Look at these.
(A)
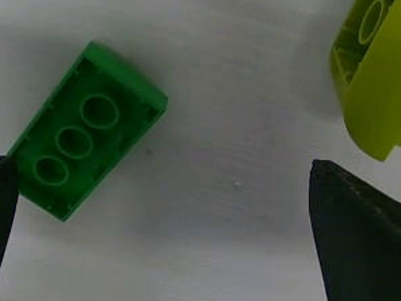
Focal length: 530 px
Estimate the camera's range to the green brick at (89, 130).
17.8 centimetres.
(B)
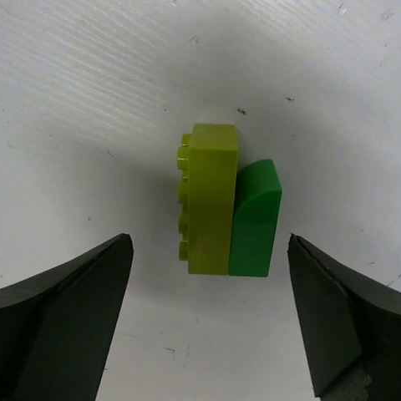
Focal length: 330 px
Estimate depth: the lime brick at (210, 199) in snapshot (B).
13.3 centimetres.
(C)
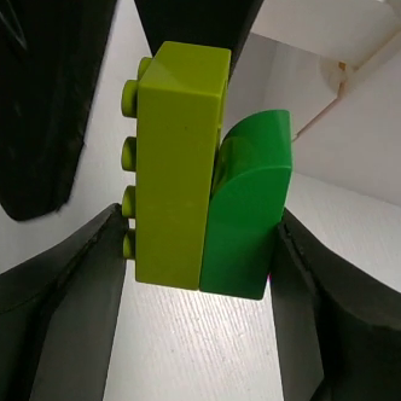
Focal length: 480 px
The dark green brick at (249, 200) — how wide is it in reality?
1.8 centimetres.
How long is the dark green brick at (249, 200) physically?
5.5 centimetres.
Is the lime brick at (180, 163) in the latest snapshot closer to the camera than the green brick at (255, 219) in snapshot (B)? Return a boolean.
True
